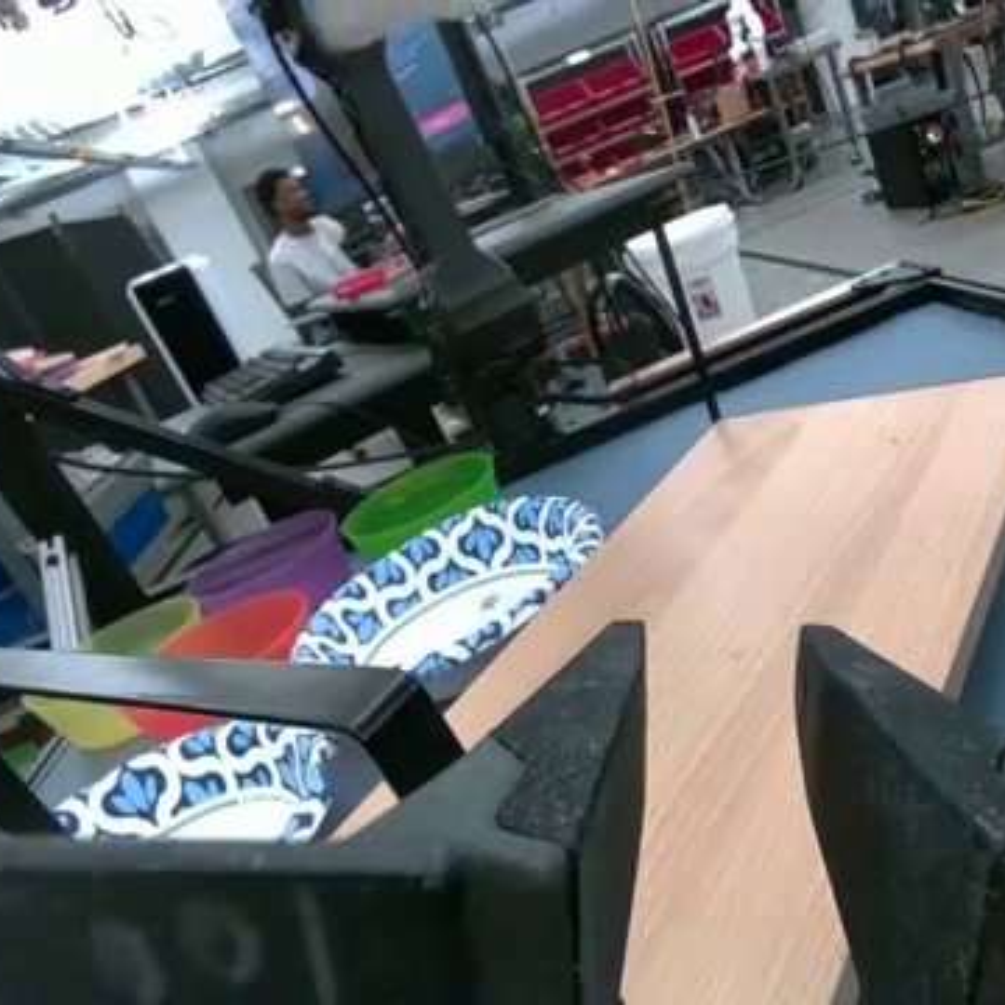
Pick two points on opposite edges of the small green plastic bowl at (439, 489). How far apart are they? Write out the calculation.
True span ≈ 12.0 cm
Edges: (347, 537), (492, 465)
Span in pixels = √((492 - 347)² + (537 - 465)²) = 162 px
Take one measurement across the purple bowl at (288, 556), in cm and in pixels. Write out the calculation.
True span ≈ 11.9 cm
Edges: (201, 610), (342, 544)
Span in pixels = √((342 - 201)² + (610 - 544)²) = 156 px
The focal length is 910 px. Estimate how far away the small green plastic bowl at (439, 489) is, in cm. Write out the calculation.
Depth = focal length · true span / span in pixels = 910 · 12.0 / 162 = 67.4 cm
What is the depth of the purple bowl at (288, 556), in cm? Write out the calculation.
Depth = focal length · true span / span in pixels = 910 · 11.9 / 156 = 69.4 cm
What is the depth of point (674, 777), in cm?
30.9
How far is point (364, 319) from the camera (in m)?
1.362
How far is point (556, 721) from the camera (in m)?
0.078
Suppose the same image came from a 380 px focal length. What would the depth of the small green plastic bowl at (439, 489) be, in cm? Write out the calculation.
Depth = focal length · true span / span in pixels = 380 · 12.0 / 162 = 28.1 cm
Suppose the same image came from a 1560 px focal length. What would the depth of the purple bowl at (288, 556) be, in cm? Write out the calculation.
Depth = focal length · true span / span in pixels = 1560 · 11.9 / 156 = 119.0 cm
